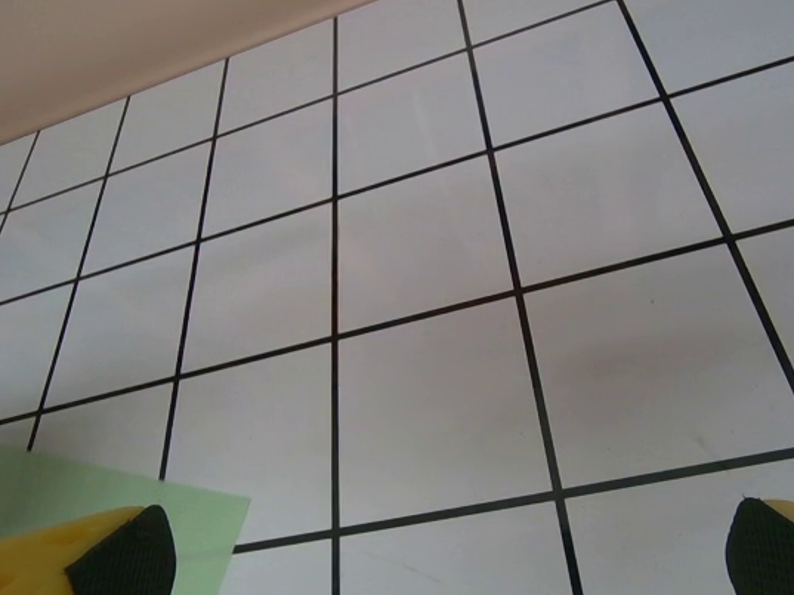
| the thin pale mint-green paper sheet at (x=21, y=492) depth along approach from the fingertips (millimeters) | 180 |
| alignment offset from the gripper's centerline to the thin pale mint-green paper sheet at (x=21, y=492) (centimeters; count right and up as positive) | [-24, -16] |
